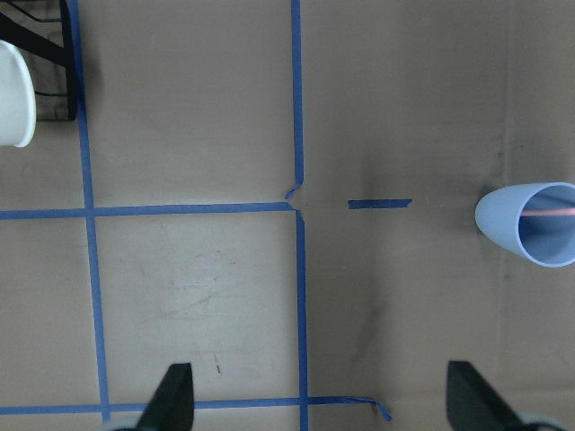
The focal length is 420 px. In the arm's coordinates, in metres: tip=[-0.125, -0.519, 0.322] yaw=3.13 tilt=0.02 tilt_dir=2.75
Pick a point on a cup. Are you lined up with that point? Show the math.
Cup: at (540, 238)
Going straight down, the gripper lands at: (294, 235)
Error right in the picture ≈ 0.261 m
Error up in the picture ≈ -0.001 m
Picture right, in the arm's axes = (cos(yaw), sin(yaw)) = (cos(3.13), sin(3.13)) = (-1.000, 0.012)
Picture up, in the arm's axes = (-sin(yaw), cos(yaw)) = (-0.012, -1.000)
Move = error right × picture right + error up × picture up = 0.261 × (-1.000, 0.012) + (-0.001) × (-0.012, -1.000) = (-0.261, 0.004) m
New position = tip + move = (-0.125, -0.519) + (-0.261, 0.004) = (-0.386, -0.515) m
Distance to move = √((-0.261)² + 0.004²) = 0.261 m
Lined up (within 0.02 m)? 0.261 ≥ 0.02, so no
